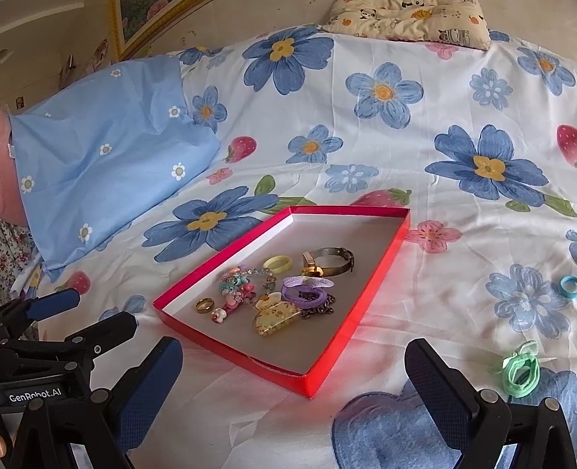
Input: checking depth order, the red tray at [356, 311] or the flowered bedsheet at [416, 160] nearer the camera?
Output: the red tray
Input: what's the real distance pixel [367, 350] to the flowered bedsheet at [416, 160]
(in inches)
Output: 19.2 in
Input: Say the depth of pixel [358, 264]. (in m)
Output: 0.303 m
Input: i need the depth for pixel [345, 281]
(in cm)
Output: 27.9 cm
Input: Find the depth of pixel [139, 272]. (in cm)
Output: 39.5 cm
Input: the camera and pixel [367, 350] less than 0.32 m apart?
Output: yes
